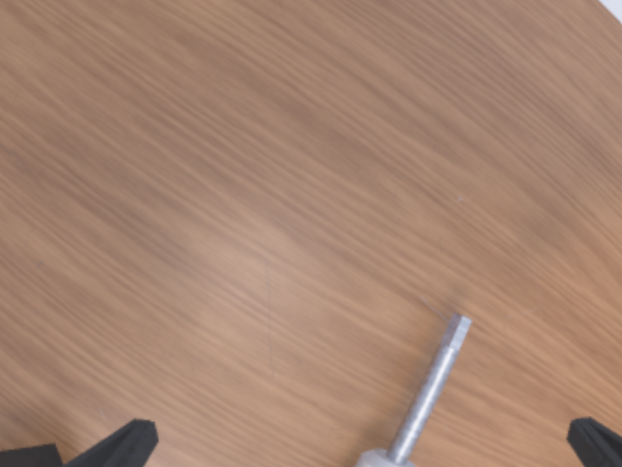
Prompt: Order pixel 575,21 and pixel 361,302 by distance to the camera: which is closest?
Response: pixel 361,302

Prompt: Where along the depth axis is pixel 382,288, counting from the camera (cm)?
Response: 13.6 cm

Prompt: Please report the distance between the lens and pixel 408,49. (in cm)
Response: 14.2 cm

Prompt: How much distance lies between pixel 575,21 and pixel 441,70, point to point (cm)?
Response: 7.5 cm

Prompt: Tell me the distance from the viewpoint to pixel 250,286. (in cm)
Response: 12.9 cm

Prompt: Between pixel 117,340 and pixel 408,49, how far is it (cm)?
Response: 12.7 cm

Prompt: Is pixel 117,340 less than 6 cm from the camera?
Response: no

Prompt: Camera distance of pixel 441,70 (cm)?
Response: 14.3 cm

